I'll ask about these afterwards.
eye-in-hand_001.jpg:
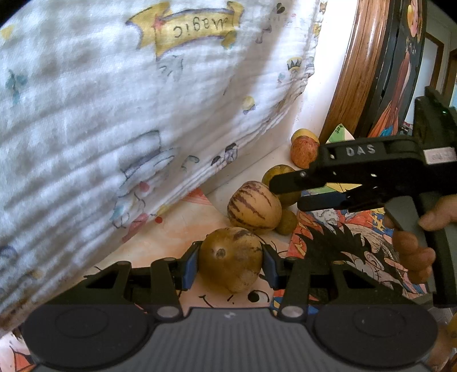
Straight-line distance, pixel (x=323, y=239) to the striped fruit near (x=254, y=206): 107 mm.
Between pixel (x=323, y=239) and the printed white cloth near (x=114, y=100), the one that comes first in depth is the printed white cloth near (x=114, y=100).
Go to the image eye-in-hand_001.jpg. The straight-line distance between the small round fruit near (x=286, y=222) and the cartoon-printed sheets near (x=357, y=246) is 111 mm.
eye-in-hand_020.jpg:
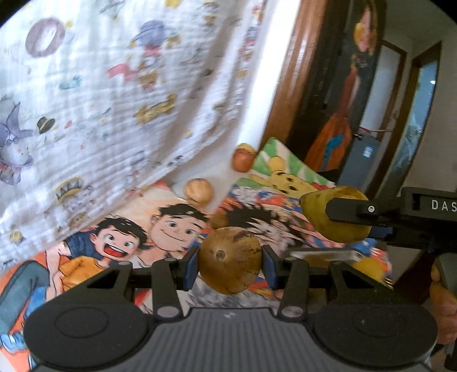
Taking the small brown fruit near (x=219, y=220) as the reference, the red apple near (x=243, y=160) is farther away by 190 mm.
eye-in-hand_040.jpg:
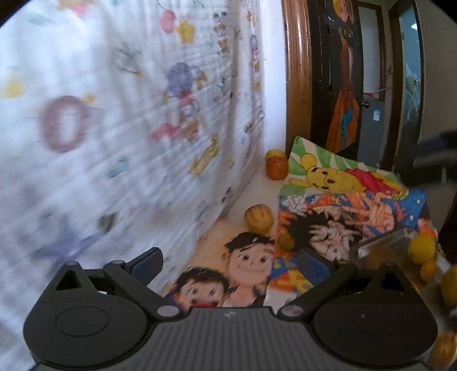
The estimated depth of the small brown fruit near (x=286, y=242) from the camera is 331 mm.
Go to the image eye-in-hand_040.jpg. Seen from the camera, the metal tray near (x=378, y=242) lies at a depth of 309 mm.
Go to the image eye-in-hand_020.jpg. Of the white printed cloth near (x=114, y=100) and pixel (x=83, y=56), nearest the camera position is pixel (x=83, y=56).
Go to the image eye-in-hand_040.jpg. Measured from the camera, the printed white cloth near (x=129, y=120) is 135 mm away.
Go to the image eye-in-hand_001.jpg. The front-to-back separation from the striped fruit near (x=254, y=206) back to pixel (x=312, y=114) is 253 mm.
